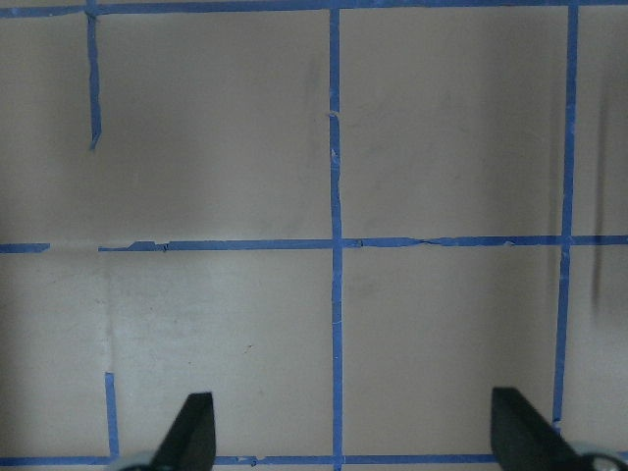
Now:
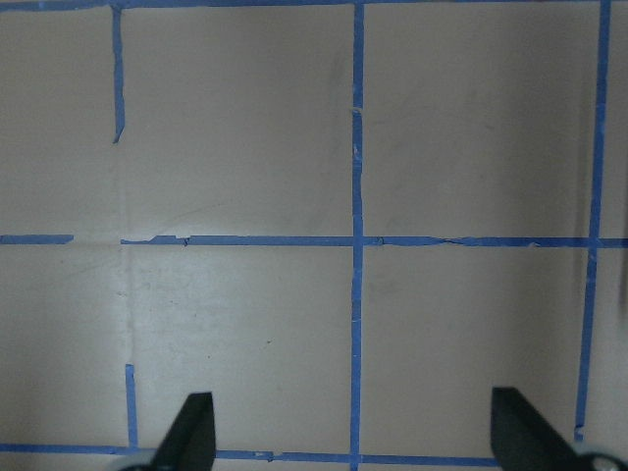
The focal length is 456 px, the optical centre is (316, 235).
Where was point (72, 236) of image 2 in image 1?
[48, 245]
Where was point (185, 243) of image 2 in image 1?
[164, 249]
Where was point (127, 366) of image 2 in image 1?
[106, 375]
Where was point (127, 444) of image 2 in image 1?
[108, 453]
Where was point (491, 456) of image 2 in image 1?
[475, 453]
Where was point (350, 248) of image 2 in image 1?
[330, 251]
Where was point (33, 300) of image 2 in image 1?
[9, 310]
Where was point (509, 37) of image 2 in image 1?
[481, 41]
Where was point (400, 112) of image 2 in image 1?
[376, 115]
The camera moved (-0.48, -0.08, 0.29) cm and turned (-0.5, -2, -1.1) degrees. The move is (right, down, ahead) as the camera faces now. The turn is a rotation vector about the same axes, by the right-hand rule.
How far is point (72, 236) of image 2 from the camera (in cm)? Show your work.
Match in image 1: (48, 245)
Lens distortion: small
Corrected for the turn = (48, 245) rotated by (0.5, 2, 1.1) degrees = (69, 236)
Disparity in x = 69 - 72 = -3 px, too small to triangulate
Depth by eye: about 48.4 cm
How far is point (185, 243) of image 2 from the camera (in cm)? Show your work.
Match in image 1: (164, 249)
Lens distortion: small
Corrected for the turn = (164, 249) rotated by (0.5, 2, 1.1) degrees = (181, 242)
Disparity in x = 181 - 185 = -4 px, too small to triangulate
Depth by eye: about 48.0 cm
